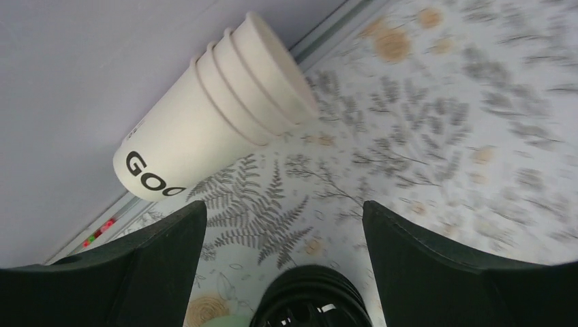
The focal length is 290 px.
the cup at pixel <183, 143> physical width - 6.4 cm
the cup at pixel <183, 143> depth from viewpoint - 20.7 cm
